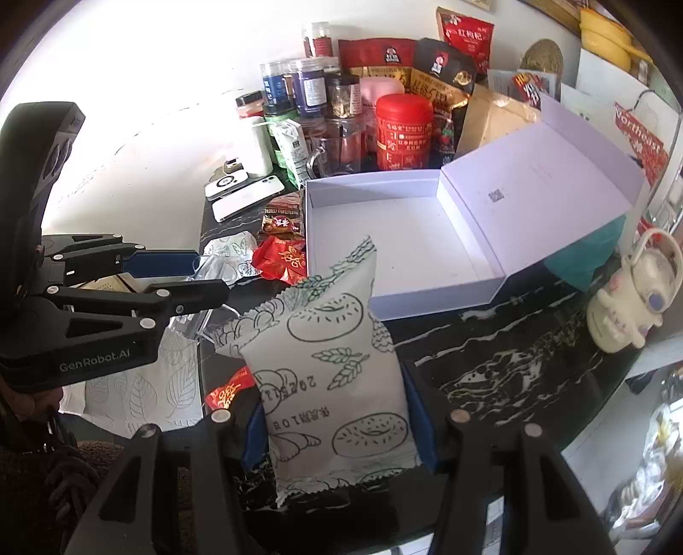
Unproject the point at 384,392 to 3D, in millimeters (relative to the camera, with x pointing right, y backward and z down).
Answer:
(15, -83, 33)

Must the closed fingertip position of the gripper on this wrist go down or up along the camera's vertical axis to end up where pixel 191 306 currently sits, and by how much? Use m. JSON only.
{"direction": "up", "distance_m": 0.031}

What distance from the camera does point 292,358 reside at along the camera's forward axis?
8.3 cm

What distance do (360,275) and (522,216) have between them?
284mm

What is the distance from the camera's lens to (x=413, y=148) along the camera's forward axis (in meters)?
0.389

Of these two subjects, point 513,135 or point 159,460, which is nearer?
point 159,460

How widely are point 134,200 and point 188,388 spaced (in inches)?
21.04

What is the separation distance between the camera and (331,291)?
0.320 feet

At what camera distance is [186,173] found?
54.3 centimetres

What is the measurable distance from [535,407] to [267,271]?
1.223 ft

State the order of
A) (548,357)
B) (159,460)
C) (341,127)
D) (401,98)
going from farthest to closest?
(341,127)
(401,98)
(548,357)
(159,460)

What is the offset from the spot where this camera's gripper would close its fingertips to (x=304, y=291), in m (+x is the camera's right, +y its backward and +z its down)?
(-0.015, 0.025, -0.038)

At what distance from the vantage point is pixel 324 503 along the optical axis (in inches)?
7.92

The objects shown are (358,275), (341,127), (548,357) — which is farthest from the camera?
(341,127)

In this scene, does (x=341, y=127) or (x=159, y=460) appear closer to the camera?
(x=159, y=460)

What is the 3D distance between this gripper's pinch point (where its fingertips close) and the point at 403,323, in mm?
186

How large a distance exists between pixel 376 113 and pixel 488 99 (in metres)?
0.225

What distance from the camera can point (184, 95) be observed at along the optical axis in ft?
1.253

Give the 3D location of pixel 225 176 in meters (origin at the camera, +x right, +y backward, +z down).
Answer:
(-0.251, -0.497, -0.261)

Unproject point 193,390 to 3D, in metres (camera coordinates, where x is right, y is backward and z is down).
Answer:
(-0.366, -0.556, 0.239)

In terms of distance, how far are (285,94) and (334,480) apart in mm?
613

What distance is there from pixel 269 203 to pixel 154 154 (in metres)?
0.431

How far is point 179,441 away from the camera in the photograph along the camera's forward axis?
0.061m

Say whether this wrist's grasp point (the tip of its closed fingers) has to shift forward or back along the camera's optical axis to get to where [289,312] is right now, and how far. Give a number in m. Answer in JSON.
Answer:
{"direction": "back", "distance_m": 0.033}

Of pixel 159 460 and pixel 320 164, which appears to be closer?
pixel 159 460

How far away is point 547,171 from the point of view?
243 mm

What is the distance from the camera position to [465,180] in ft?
1.081
